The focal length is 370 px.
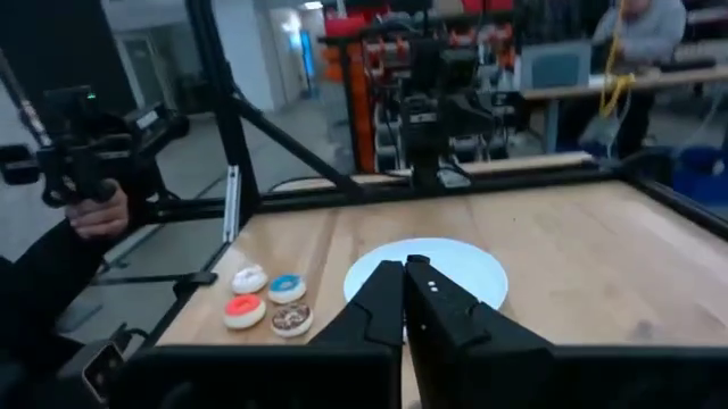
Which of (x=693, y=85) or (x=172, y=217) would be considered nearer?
(x=172, y=217)

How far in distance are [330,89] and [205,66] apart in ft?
6.044

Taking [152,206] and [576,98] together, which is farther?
[576,98]

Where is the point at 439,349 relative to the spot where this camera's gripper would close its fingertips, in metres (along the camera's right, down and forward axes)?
(0.003, 0.008, -0.042)

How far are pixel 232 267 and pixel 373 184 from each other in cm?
31.8

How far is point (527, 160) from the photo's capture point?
786mm

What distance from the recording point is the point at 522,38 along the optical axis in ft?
6.217

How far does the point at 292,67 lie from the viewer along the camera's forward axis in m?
4.472

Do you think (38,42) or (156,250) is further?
(156,250)

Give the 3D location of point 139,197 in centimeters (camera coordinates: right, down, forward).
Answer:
(-47.0, -2.0, 76.0)

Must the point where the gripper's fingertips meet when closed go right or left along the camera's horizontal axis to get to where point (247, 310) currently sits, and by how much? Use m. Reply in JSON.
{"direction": "left", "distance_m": 0.150}

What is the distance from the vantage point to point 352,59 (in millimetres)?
2221

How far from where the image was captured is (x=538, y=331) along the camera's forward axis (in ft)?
1.217

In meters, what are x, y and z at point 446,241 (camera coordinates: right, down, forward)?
(0.113, 0.049, 0.521)

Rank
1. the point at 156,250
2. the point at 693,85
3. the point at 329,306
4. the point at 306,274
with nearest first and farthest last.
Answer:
1. the point at 329,306
2. the point at 306,274
3. the point at 693,85
4. the point at 156,250

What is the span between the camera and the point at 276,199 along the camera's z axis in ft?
2.467

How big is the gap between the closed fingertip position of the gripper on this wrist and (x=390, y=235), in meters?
0.489

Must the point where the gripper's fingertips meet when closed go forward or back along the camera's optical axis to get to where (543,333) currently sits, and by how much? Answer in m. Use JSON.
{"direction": "forward", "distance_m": 0.259}

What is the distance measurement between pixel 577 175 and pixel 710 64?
1.938 metres

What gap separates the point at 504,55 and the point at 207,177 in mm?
2387

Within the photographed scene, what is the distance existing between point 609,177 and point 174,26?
454.0cm

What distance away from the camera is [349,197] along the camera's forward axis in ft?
2.367

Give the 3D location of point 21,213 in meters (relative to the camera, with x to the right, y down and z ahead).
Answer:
(-1.722, 0.031, 1.826)

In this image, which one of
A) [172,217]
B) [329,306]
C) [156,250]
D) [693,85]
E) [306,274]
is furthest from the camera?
[156,250]

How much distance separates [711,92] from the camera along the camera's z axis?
9.747 ft

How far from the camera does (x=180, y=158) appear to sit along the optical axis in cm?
370.0

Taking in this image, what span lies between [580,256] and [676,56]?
2.097 m
